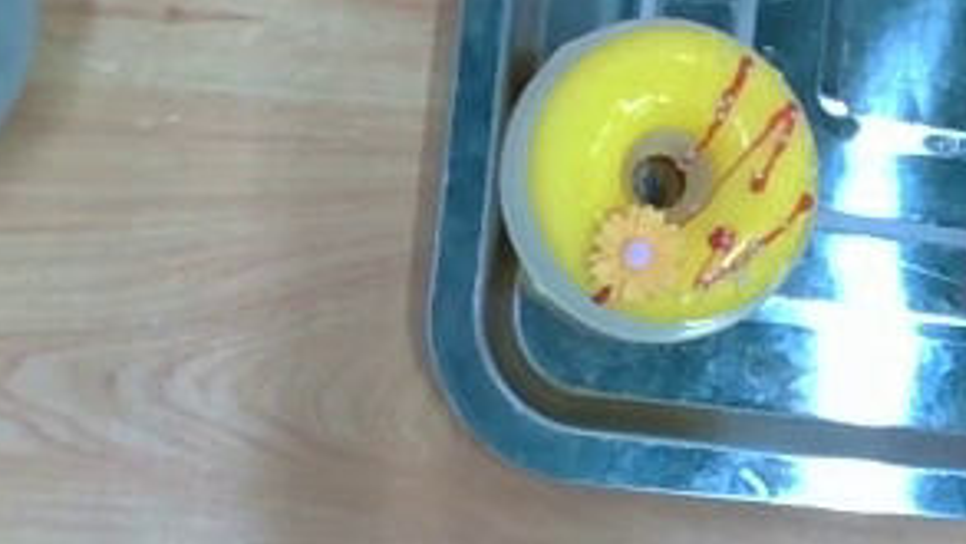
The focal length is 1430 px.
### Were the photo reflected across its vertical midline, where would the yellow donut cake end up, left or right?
Left.

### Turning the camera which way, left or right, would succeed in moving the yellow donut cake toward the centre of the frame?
Right.

